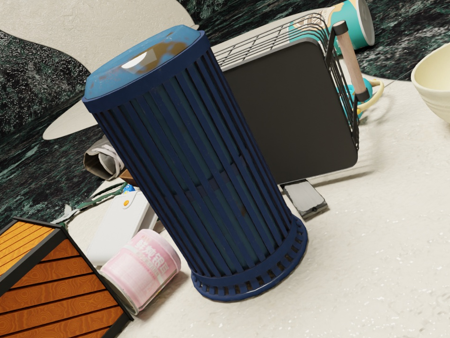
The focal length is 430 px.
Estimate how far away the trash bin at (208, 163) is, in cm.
43.6
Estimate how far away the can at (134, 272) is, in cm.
49.7
